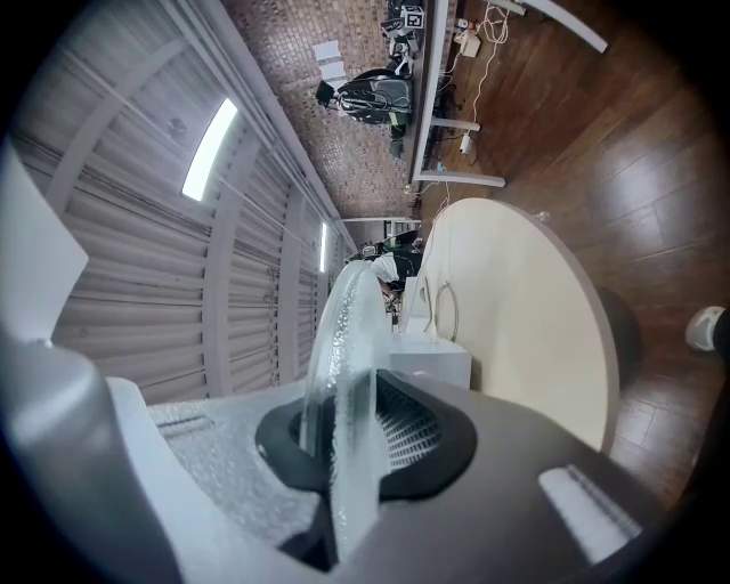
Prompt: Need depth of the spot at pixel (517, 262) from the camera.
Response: Approximately 6.9 in

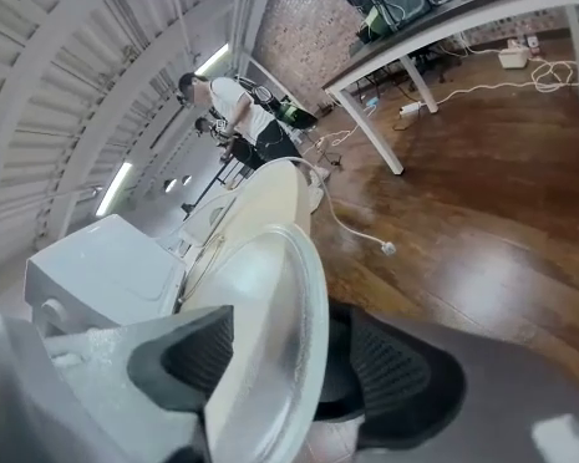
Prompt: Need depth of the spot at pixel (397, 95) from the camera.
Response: Approximately 62.6 in

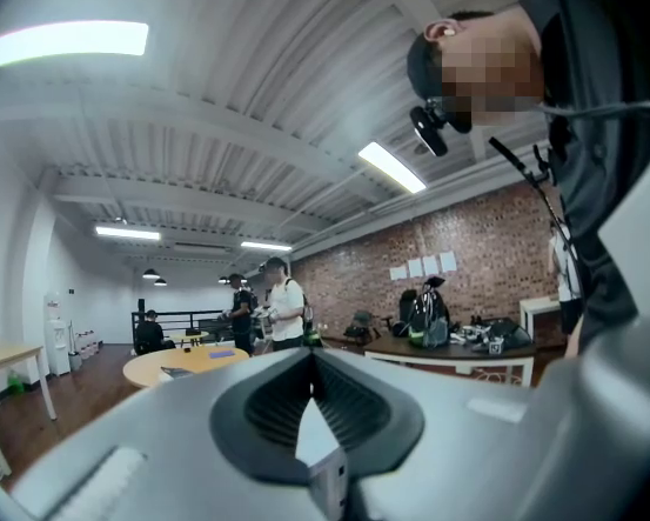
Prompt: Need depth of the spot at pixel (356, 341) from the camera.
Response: Approximately 132.2 in

